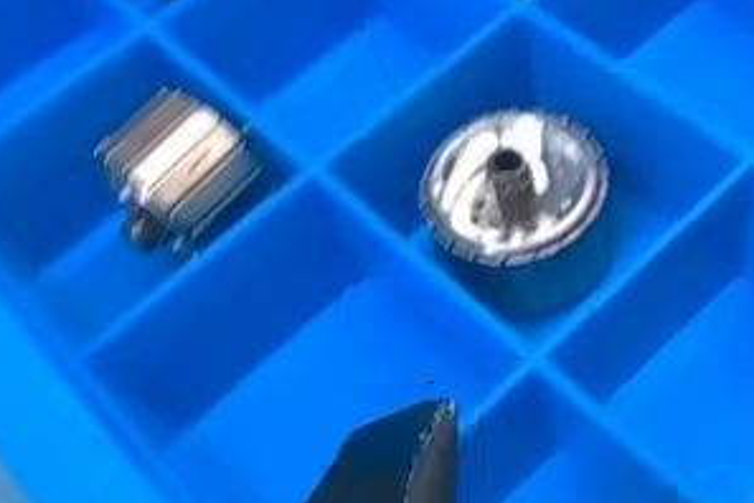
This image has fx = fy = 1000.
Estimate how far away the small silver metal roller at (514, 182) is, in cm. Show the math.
Actual span ≈ 3.9 cm
Opposite edges: (514, 110), (514, 313)
Apparent span = 313 - 110 = 203 px
Depth = focal length × actual span / apparent span = 1000 × 3.9 / 203 = 19.2 cm
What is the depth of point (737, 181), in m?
0.16
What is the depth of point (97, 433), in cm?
13.5
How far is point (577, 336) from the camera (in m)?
0.16
